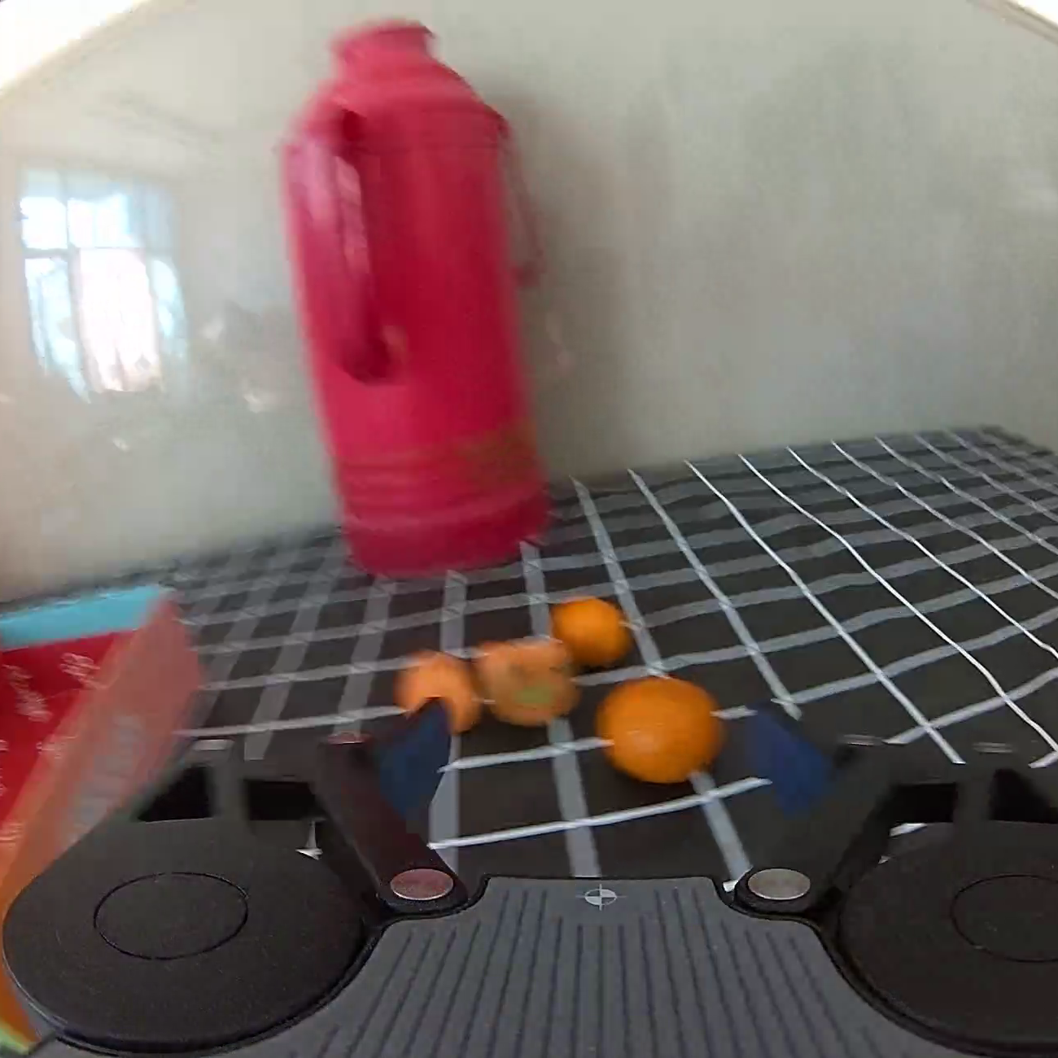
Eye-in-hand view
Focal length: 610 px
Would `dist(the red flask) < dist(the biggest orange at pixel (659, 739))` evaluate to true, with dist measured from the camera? No.
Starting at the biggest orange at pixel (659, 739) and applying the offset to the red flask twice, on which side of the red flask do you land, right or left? Left.
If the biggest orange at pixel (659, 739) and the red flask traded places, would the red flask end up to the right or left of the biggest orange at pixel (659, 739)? Right.
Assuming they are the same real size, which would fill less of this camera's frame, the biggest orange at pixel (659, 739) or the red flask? The red flask.
